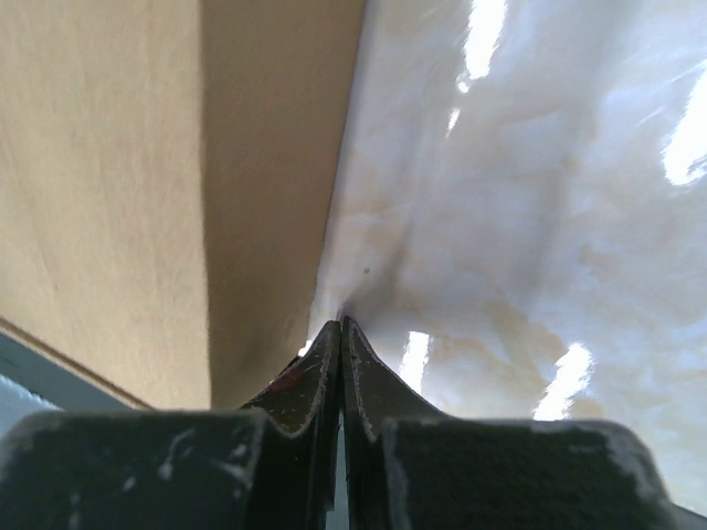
The spot at x=409, y=364 is how far from the camera, in inches?
Answer:
5.8
Less than 5in between the lens and the spot at x=101, y=91?
Answer:
Yes.
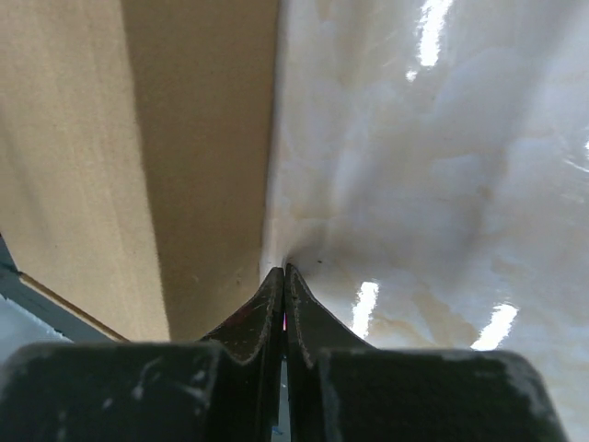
The spot at x=401, y=311 is how far from the camera, in inches?
Answer:
5.2
Less than 2in between the lens and the spot at x=577, y=266?
Answer:
No.
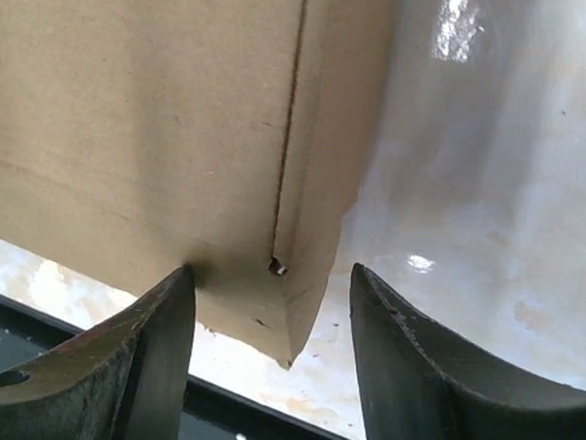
The spot at x=322, y=339 is how far from the camera, in inches?
Answer:
7.5
Less than 4in between the lens and the spot at x=436, y=278?
Answer:
No.
